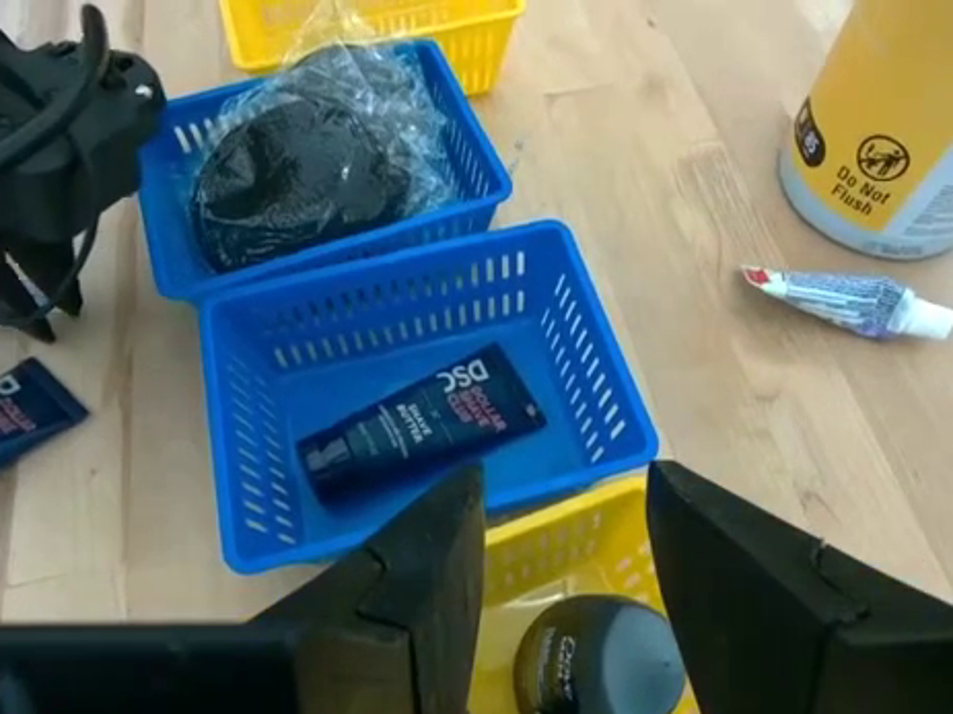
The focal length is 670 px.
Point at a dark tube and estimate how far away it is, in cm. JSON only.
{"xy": [425, 431], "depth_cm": 27.5}
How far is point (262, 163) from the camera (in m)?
0.289
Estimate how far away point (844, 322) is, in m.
0.317
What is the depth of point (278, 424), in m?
0.288
